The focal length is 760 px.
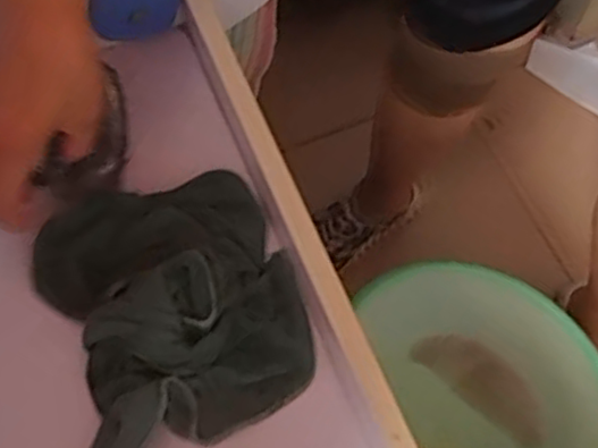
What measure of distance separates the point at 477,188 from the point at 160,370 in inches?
32.58

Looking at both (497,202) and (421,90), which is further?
(497,202)

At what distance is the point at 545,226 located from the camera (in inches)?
44.35

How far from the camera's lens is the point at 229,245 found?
18.93 inches

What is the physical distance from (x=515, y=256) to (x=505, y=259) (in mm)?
15

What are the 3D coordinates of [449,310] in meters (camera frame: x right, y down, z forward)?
(0.166, 0.095, 0.847)

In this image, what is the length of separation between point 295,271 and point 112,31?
213 millimetres

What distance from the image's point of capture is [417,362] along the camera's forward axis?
2.705 ft

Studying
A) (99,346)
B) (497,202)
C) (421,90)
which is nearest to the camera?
(99,346)

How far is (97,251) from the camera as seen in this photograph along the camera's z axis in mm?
483

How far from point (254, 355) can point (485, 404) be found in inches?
16.70

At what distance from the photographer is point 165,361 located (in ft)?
1.446

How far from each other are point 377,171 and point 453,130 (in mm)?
188

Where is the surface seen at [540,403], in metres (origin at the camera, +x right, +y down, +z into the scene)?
(0.249, 0.184, 0.797)

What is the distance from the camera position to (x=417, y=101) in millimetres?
802

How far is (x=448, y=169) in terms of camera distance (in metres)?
1.189

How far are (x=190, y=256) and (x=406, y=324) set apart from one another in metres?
0.425

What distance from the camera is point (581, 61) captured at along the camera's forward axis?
1.251 m

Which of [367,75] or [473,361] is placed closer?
[473,361]

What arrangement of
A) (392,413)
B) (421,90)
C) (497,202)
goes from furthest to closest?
(497,202) > (421,90) > (392,413)

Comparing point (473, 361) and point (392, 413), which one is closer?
point (392, 413)

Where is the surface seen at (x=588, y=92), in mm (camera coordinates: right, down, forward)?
(480, -218, 1247)

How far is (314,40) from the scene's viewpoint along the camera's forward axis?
1169 millimetres
